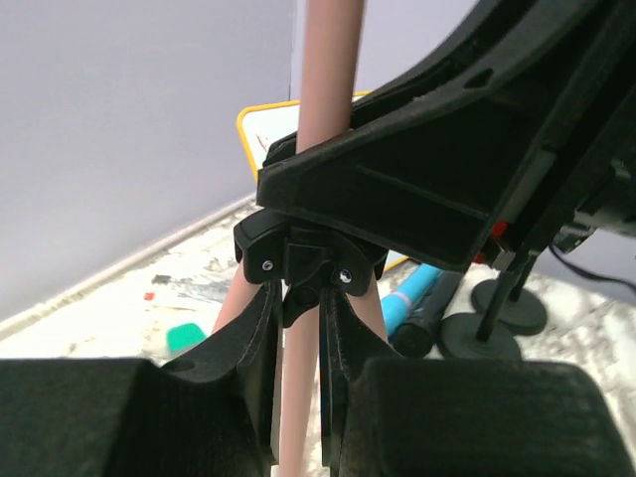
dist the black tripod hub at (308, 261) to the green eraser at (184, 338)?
366 mm

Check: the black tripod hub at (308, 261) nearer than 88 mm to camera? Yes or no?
no

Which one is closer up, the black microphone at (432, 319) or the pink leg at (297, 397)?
the pink leg

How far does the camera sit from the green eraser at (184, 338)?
461 mm

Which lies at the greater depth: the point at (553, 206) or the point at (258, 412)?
the point at (553, 206)

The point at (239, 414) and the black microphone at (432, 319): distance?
473 mm

